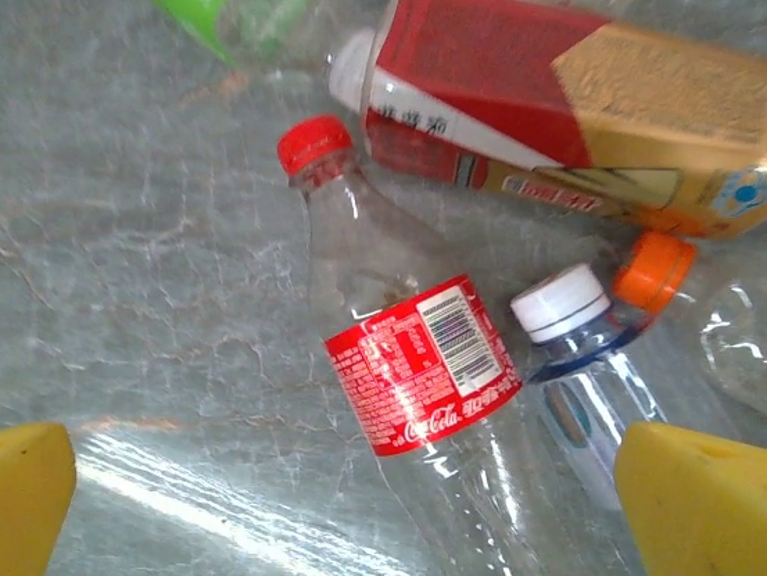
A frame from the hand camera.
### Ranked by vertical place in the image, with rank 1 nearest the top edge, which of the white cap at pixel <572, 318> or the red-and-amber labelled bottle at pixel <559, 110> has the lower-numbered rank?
The red-and-amber labelled bottle

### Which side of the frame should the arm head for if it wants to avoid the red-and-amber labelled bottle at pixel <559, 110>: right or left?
Left

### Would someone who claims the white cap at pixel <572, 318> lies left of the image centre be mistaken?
Yes

